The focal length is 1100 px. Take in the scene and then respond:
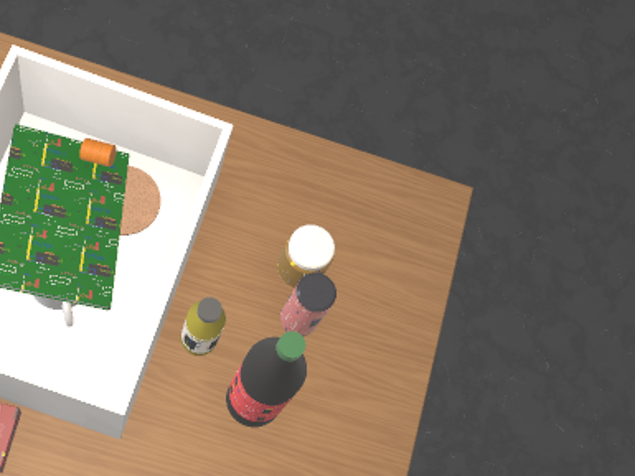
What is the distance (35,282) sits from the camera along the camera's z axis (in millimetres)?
1351

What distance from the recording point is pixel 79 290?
54.10 inches

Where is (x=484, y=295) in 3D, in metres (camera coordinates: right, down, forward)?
(0.361, 0.125, 2.398)

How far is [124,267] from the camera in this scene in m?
1.507

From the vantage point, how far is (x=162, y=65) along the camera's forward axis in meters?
2.435

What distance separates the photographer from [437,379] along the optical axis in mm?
2313

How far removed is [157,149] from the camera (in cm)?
153.6

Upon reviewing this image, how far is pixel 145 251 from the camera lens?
4.988 feet

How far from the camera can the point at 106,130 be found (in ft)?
5.024

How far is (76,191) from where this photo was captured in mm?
1427
